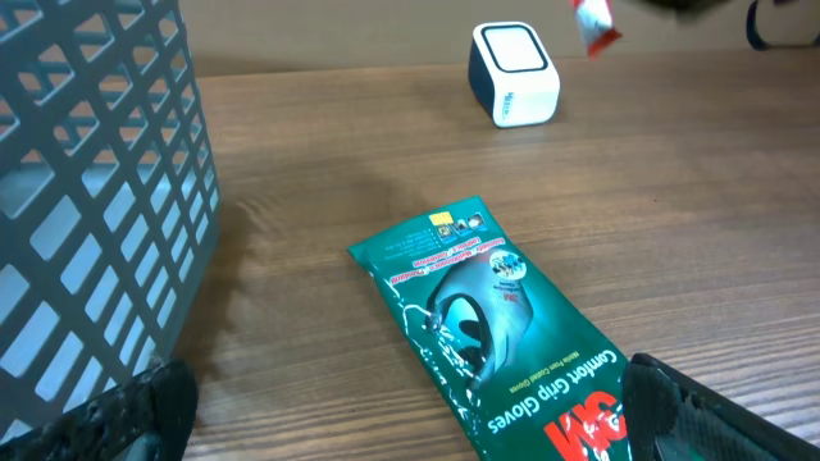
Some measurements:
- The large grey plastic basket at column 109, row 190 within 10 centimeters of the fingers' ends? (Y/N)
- N.
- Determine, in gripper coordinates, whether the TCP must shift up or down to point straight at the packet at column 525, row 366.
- Down.
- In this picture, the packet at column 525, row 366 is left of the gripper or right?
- Right.
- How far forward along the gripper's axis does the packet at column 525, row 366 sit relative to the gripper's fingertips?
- ~15 centimeters.
